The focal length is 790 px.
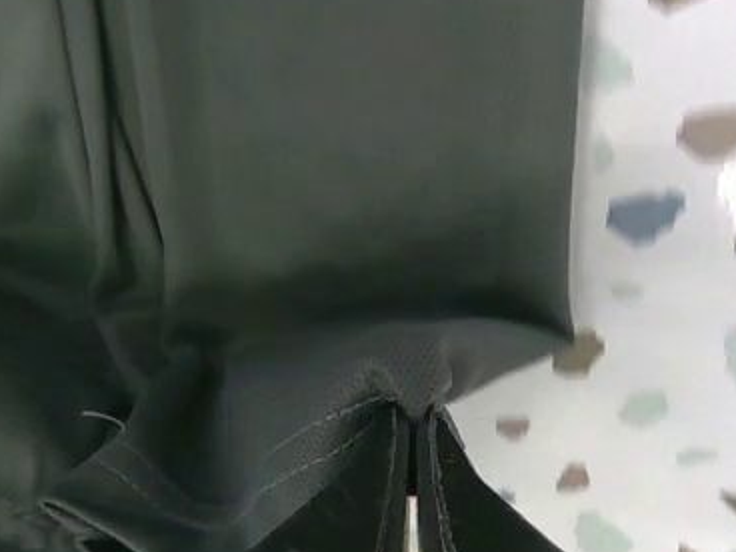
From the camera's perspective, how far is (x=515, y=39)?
18.3 cm

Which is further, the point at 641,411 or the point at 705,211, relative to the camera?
the point at 641,411

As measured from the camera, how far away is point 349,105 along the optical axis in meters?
0.200

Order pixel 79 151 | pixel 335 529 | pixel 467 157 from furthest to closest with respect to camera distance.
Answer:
1. pixel 79 151
2. pixel 467 157
3. pixel 335 529

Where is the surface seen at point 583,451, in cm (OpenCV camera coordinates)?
(6.3, 5.1, 22.3)

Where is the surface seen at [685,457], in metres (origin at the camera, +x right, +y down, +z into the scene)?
(0.090, 0.051, 0.214)

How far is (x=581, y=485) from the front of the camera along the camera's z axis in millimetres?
227

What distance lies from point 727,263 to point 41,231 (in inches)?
7.52

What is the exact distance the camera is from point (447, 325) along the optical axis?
0.194 metres

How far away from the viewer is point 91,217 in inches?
9.04

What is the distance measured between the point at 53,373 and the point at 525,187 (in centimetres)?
12.5

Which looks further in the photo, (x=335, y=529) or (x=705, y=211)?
(x=705, y=211)

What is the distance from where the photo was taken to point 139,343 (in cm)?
22.7

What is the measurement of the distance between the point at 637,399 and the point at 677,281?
0.036 meters

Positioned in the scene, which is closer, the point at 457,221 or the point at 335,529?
the point at 335,529

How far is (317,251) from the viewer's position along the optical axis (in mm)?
215

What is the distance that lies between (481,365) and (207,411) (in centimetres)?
6.9

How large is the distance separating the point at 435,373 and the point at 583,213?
0.235 feet

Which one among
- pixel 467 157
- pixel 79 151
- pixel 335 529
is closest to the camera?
pixel 335 529

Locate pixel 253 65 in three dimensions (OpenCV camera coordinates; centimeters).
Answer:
(-2.8, -5.2, 20.3)

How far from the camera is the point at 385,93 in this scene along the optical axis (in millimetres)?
196

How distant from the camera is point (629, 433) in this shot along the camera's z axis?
0.216 m

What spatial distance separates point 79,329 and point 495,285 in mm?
119
